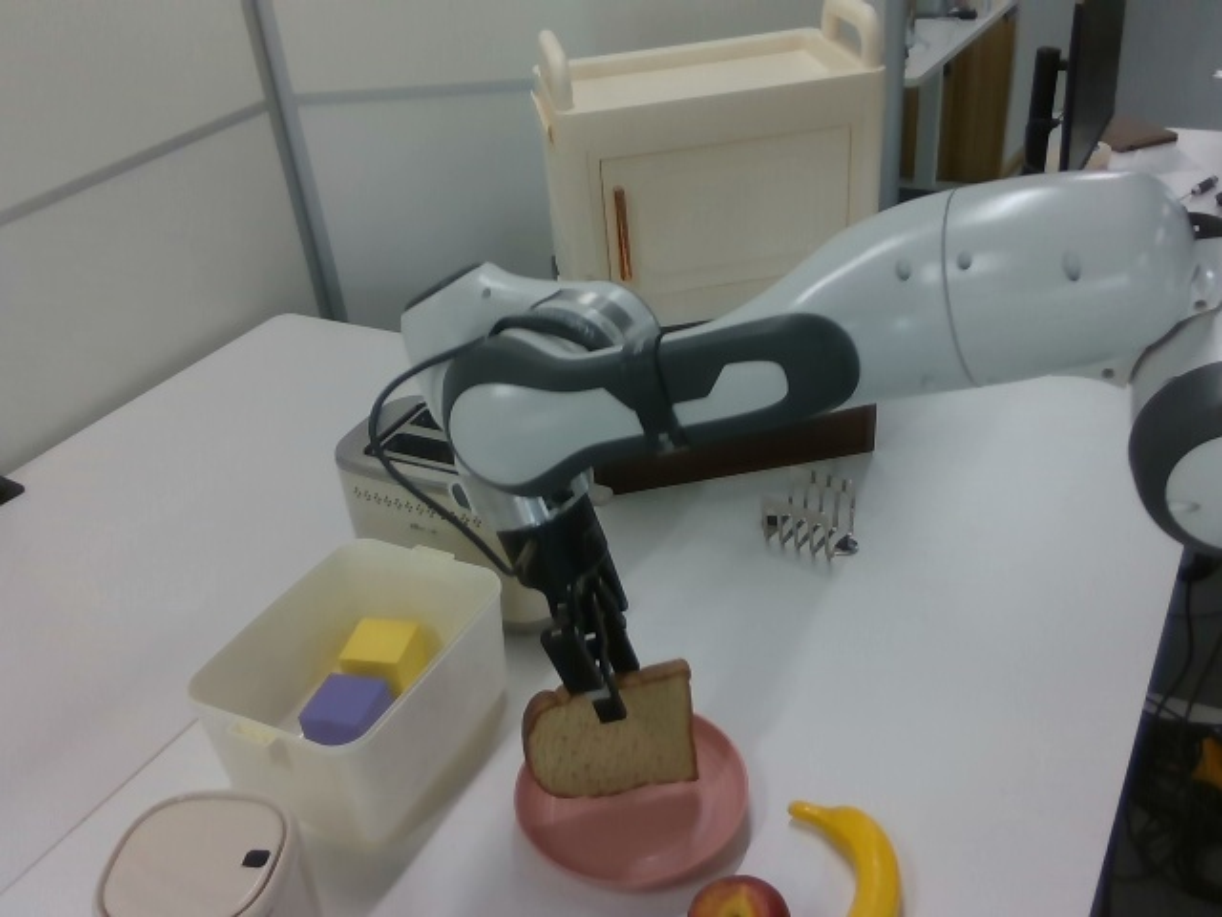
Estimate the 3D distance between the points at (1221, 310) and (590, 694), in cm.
50.2
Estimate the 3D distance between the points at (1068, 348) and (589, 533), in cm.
37.7
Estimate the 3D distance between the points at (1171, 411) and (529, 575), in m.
0.456
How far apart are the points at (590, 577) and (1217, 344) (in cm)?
47.7
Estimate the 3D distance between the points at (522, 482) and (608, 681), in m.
0.235
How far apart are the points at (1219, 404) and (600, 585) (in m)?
0.478
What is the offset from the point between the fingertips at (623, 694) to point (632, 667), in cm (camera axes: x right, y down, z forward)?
0.8, -1.7, 2.5
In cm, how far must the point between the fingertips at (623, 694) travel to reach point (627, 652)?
3.6
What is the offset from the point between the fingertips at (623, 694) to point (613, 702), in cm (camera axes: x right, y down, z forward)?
-0.8, -0.2, -4.1
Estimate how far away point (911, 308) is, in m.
0.611
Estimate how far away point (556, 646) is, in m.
0.835
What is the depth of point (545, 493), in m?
0.712
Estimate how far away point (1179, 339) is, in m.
0.587
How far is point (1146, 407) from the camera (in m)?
0.572
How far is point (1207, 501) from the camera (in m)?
0.543
